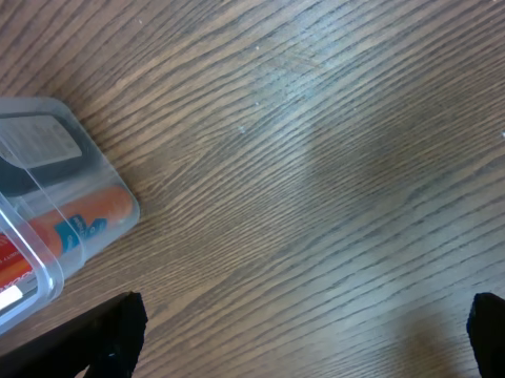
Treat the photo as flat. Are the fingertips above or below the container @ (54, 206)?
below
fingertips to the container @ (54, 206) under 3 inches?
nope
